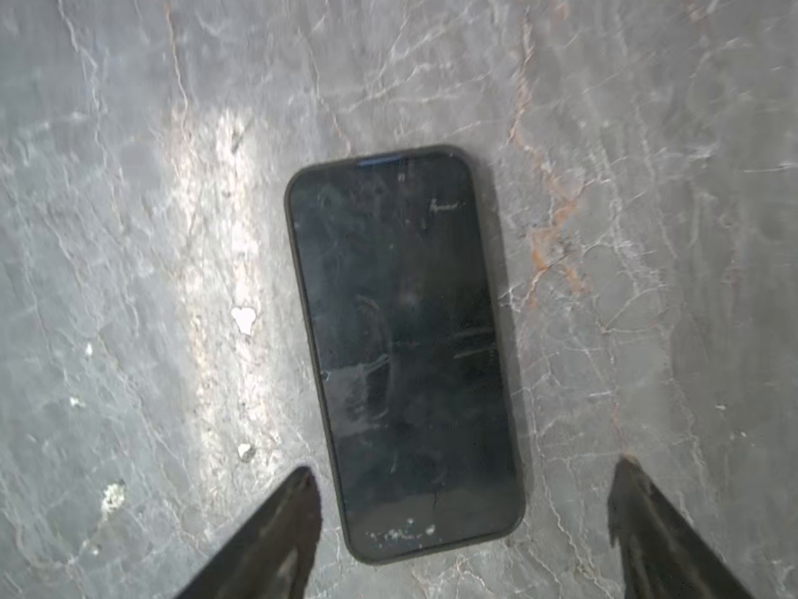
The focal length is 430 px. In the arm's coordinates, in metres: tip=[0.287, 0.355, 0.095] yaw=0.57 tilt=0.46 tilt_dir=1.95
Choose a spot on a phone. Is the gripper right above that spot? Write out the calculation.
Phone: at (385, 214)
Where the gripper would land: (438, 380)
Error right in the image: about -0.021 m
Error up in the image: about 0.062 m
Image right, in the arm's axes = (cos(yaw), sin(yaw)) = (cos(0.57), sin(0.57)) = (0.842, 0.540)
Image up, in the arm's axes = (-sin(yaw), cos(yaw)) = (-0.540, 0.842)
Move = error right * image right + error up * image up = -0.021 * (0.842, 0.540) + 0.062 * (-0.540, 0.842) = (-0.051, 0.041) m
Target = tip + move = (0.287, 0.355) + (-0.051, 0.041) = (0.236, 0.396) m
Distance to move = sqrt((-0.051)^2 + 0.041^2) = 0.065 m
Lined up (within 0.02 m)? 0.065 >= 0.02, so no
